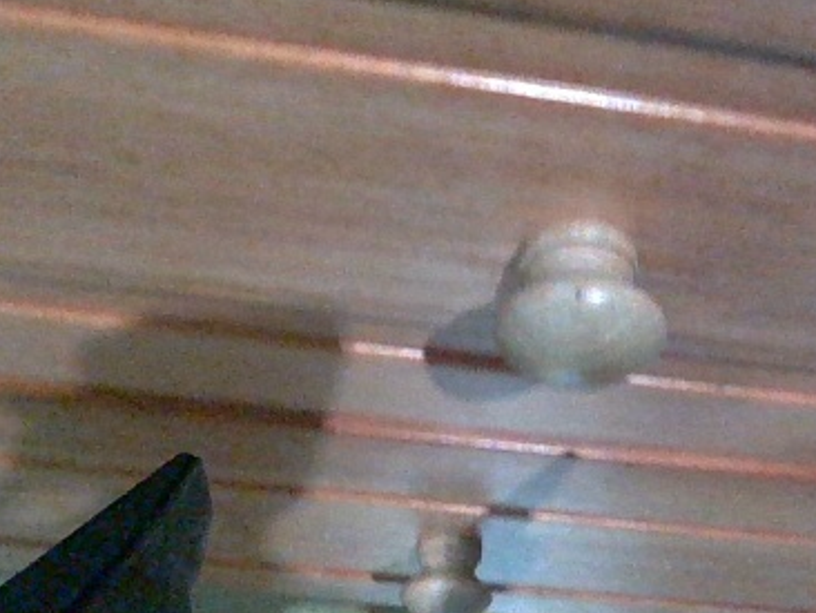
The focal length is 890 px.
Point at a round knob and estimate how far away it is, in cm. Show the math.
Location: (578, 322)
Endpoints: (539, 236), (603, 383)
Size in the image = sqrt((603 - 539)^2 + (383 - 236)^2) = 160 px
Physical size ≈ 2.3 cm
Distance from the camera = focal length * physical size / size in the image = 890 * 2.3 / 160 = 12.8 cm
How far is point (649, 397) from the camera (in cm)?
17.4
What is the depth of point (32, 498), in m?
0.238
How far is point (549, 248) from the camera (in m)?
0.126
